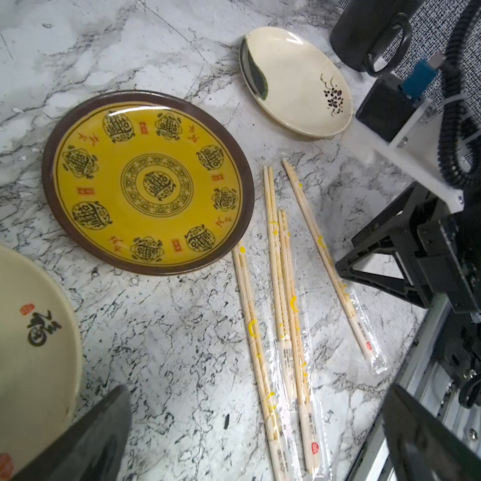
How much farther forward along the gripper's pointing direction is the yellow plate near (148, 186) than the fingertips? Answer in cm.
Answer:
Approximately 14 cm.
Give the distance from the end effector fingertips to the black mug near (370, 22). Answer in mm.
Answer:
Approximately 433 mm.
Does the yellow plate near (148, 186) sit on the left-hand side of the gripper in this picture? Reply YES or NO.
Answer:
YES.
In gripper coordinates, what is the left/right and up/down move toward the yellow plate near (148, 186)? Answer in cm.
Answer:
8 cm left; 3 cm up.
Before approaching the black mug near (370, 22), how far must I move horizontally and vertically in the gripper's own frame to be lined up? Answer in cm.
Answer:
15 cm right; 17 cm up.
